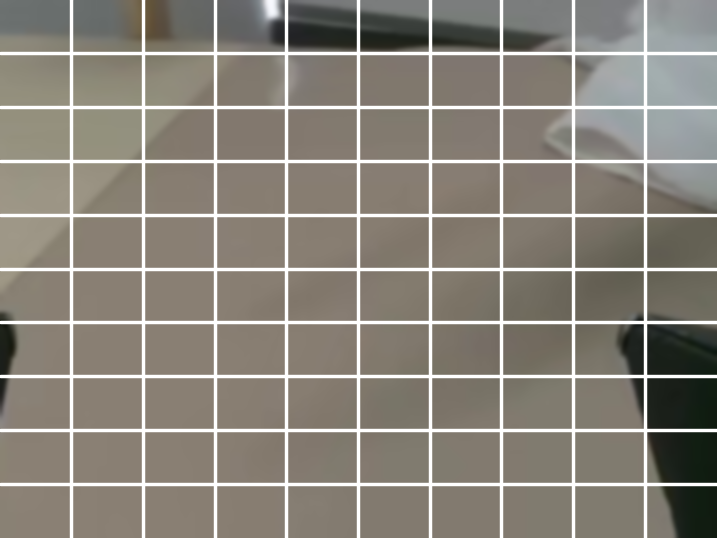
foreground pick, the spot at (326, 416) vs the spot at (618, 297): The spot at (326, 416)
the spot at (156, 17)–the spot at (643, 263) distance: 46.9 cm
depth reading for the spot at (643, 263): 43.2 cm
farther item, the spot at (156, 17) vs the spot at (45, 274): The spot at (156, 17)
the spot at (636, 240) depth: 45.0 cm
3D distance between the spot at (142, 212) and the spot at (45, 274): 7.3 cm
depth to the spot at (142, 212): 48.5 cm
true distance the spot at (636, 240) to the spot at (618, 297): 5.1 cm
